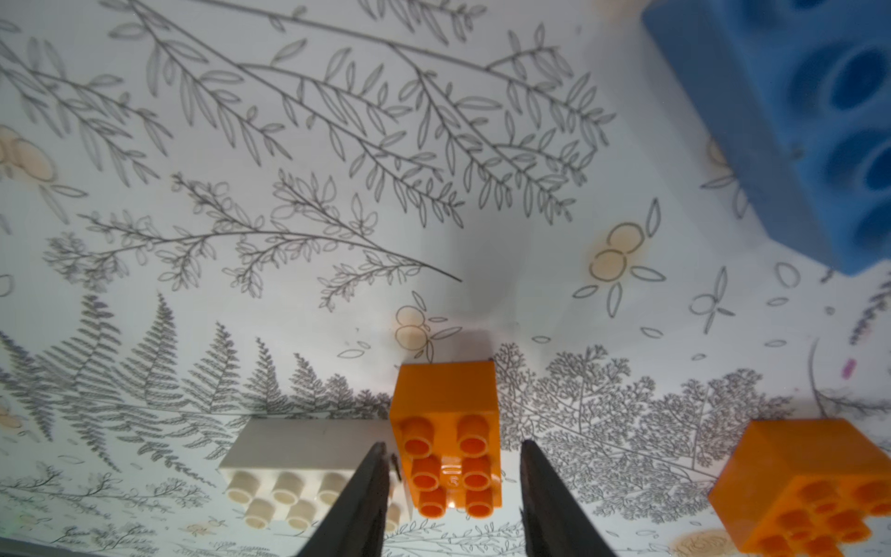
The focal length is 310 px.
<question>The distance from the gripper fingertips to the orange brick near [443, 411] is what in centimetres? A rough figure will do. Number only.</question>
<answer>2</answer>
